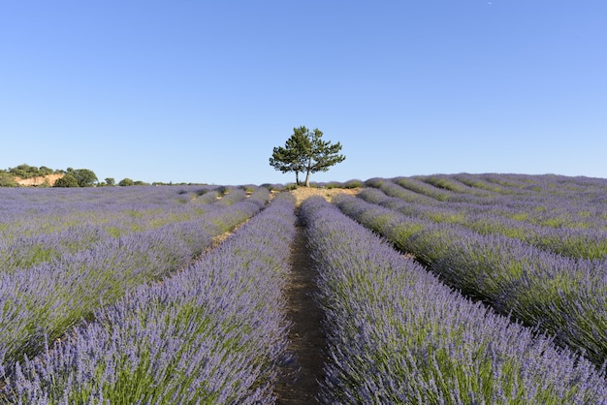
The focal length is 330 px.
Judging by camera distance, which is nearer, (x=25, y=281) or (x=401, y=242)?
(x=25, y=281)

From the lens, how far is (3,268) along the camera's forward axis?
322cm

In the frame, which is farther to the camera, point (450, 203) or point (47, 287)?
point (450, 203)

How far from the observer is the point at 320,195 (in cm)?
1770

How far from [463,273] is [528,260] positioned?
0.69 metres

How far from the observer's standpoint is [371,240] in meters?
4.66

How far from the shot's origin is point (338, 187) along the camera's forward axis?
22.8 m

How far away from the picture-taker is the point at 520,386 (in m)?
1.32

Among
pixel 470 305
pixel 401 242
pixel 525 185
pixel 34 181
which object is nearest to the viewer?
pixel 470 305

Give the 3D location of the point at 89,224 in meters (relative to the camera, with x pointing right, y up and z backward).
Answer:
(-3.94, -0.40, -6.12)

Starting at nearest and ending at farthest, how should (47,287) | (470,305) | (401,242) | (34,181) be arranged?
1. (470,305)
2. (47,287)
3. (401,242)
4. (34,181)

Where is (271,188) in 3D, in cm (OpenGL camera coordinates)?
(-227, 101, -2397)

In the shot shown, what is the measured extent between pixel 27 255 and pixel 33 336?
2.00 metres

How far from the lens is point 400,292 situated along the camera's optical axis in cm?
227

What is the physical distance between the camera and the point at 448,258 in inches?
165

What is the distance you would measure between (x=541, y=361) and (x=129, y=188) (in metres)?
23.9

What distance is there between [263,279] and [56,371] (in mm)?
1810

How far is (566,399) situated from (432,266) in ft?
11.1

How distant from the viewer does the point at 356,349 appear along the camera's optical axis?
1.66 metres

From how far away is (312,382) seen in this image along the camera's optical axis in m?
2.32

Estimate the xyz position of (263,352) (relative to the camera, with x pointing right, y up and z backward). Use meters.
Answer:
(-0.25, -0.94, -2.09)

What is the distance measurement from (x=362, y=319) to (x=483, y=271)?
211 centimetres

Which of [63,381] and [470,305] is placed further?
[470,305]
